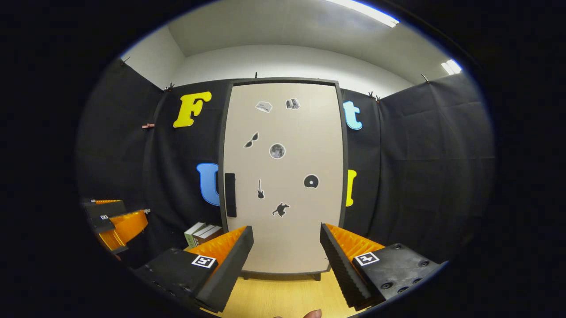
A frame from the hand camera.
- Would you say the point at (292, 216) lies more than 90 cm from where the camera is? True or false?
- False
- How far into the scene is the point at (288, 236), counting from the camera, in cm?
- 39.3 cm
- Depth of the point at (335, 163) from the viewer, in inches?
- 15.4 in
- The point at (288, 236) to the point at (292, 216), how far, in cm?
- 8.7 cm
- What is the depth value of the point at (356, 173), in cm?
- 89.8 cm
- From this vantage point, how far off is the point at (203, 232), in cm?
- 46.2 cm
